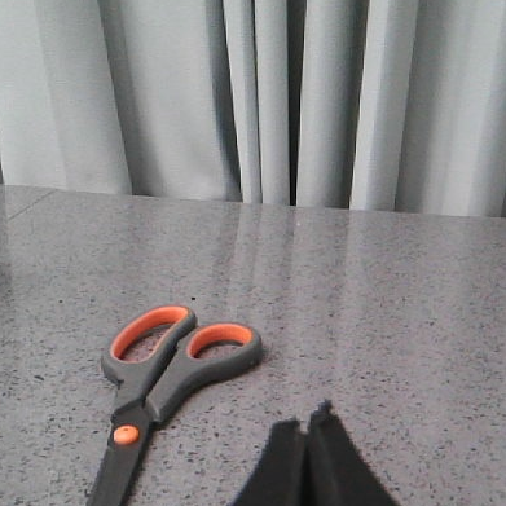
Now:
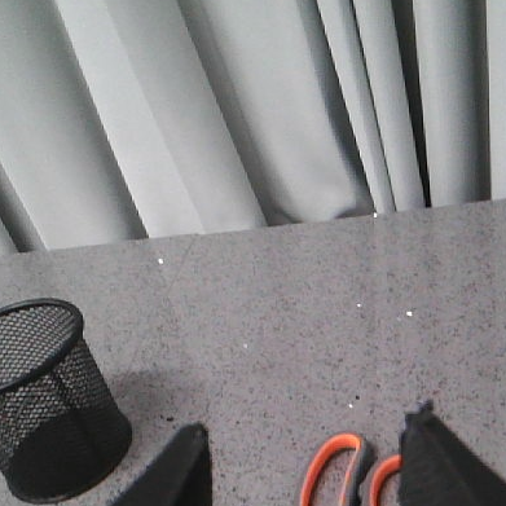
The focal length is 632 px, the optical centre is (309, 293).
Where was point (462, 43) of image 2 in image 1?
[342, 65]
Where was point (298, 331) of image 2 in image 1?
[145, 256]
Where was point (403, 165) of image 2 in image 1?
[275, 164]
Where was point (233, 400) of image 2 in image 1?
[61, 288]
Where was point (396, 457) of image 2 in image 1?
[222, 327]
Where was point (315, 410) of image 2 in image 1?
[147, 302]
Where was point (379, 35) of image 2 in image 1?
[272, 37]
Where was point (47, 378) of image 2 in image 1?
out of view
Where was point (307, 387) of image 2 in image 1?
[143, 288]
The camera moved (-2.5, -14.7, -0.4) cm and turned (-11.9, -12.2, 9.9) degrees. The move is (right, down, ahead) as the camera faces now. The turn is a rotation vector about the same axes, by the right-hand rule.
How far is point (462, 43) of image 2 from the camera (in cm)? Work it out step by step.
Same point in image 1: (342, 65)
Lens distortion: small
Corrected for the turn = (342, 65) rotated by (11.9, 12.2, -9.9) degrees = (433, -123)
Disparity in y = -123 − 43 = -166 px
Pixels from centre = -123 − 293 = -416 px
Depth = (focal length × move down − pixels from centre × move ahead) ÷ disparity = (632 × (-14.7) − (-416) × (-0.4)) ÷ (-166) = (-9290.4 − 166.4) ÷ (-166) = -9456.8 ÷ (-166) = 57.0 cm
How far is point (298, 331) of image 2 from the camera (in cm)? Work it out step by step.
Same point in image 1: (145, 256)
Lens distortion: small
Corrected for the turn = (145, 256) rotated by (11.9, 12.2, -9.9) degrees = (265, 142)
Disparity in y = 142 − 331 = -189 px
Pixels from centre = 142 − 293 = -151 px
Depth = (focal length × move down − pixels from centre × move ahead) ÷ disparity = (632 × (-14.7) − (-151) × (-0.4)) ÷ (-189) = (-9290.4 − 60.4) ÷ (-189) = -9350.8 ÷ (-189) = 49.5 cm
